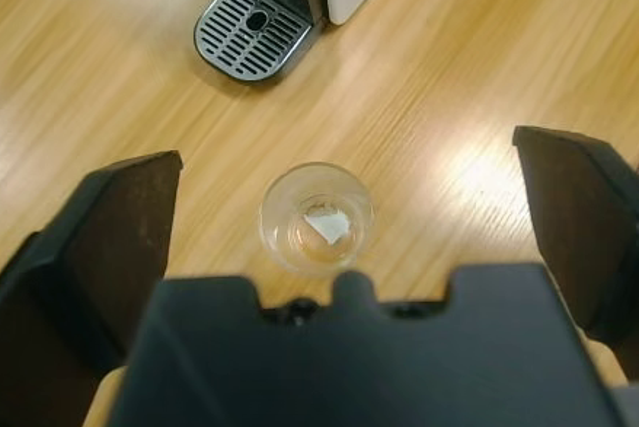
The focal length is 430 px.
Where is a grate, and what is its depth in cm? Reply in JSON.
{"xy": [248, 35], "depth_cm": 35.5}
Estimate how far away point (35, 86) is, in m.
0.376
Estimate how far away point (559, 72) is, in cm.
36.6
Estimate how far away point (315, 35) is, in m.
0.367
